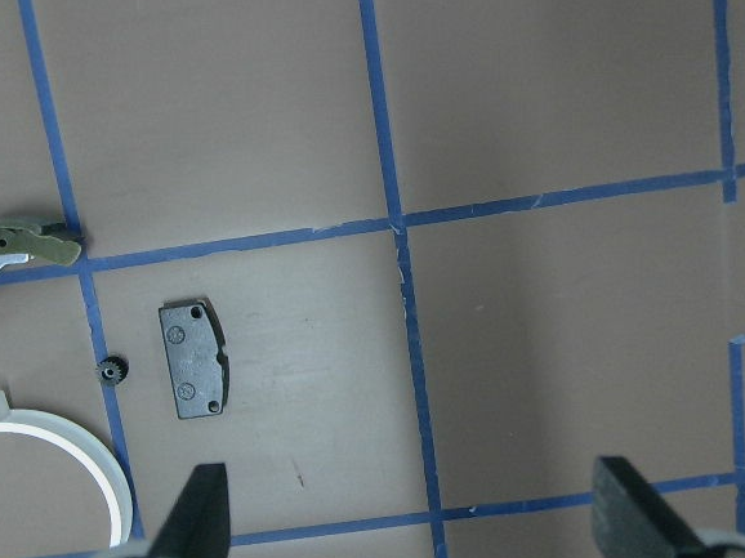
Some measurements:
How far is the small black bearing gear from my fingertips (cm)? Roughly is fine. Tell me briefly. My estimate: 35 cm.
